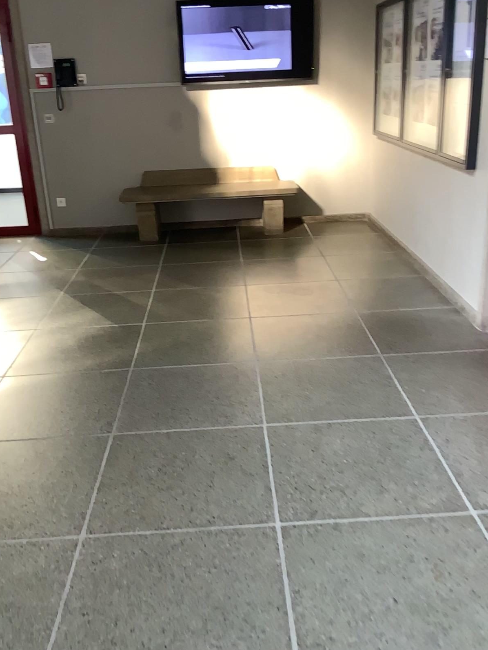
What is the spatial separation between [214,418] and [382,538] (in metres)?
1.04

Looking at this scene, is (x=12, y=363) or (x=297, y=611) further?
(x=12, y=363)

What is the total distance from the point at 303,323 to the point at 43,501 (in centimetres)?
206

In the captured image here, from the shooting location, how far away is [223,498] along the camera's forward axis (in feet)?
8.09

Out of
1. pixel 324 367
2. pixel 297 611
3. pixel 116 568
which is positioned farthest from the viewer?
pixel 324 367

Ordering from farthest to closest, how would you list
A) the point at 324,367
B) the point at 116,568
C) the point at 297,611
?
the point at 324,367, the point at 116,568, the point at 297,611

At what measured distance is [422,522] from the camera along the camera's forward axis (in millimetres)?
2288

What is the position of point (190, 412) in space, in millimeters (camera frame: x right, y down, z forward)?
(-253, 413, 3077)

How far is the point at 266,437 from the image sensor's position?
2.86 metres

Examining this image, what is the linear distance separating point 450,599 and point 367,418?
3.52 ft

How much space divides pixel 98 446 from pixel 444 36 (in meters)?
3.24

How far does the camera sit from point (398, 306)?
14.0 feet

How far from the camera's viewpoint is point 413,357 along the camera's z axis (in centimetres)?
355

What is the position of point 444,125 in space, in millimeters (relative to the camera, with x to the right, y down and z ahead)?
(1287, -1284, 4159)

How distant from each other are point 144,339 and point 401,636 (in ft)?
8.10

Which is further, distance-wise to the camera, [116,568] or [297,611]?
[116,568]

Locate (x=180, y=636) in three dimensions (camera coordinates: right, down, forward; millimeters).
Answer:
(-179, 883, 1882)

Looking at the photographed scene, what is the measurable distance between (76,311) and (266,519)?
2541 mm

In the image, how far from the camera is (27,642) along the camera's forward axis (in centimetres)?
189

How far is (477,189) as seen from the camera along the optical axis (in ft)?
12.4

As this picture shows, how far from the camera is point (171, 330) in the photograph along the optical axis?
160 inches

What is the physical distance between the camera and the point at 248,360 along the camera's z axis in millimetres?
3602
